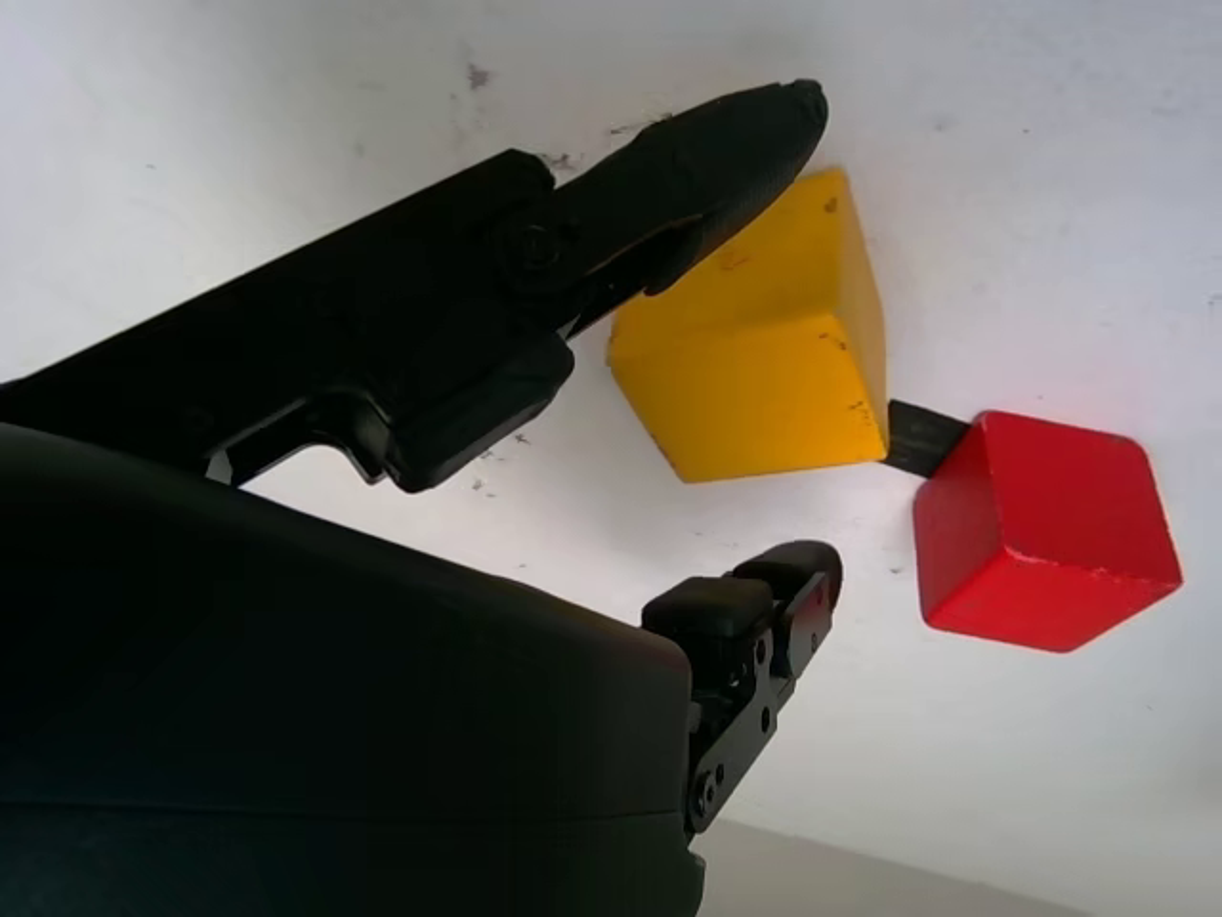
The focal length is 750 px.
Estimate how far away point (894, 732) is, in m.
0.420
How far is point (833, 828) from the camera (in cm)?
64.0
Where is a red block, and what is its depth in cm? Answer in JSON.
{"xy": [1045, 545], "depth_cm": 18.7}
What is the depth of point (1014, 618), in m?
0.210
